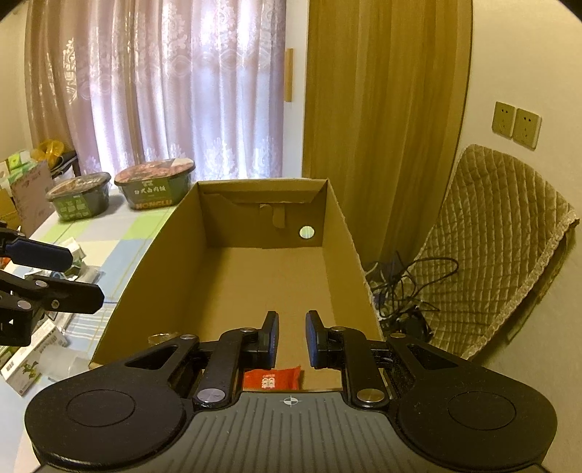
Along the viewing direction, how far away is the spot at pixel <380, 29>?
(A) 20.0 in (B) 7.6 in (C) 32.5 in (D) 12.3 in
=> (A) 20.0 in
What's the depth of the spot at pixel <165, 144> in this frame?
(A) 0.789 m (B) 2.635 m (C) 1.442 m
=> (C) 1.442 m
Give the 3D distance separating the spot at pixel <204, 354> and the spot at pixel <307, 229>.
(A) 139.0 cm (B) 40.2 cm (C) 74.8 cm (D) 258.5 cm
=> (B) 40.2 cm
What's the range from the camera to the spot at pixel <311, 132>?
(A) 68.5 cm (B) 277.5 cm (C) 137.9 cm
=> (A) 68.5 cm
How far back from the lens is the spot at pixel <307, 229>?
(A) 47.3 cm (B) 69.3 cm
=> (A) 47.3 cm
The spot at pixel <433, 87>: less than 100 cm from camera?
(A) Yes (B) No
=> (A) Yes
